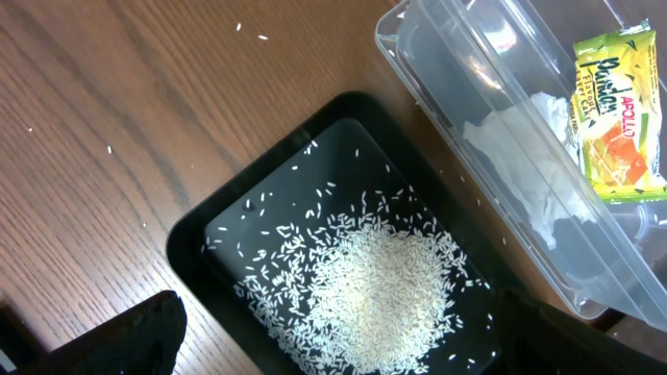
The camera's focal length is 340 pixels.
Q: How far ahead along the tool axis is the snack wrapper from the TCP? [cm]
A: 18.7 cm
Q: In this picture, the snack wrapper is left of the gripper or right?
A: right
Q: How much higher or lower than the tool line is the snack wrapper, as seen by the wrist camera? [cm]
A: up by 1.8 cm
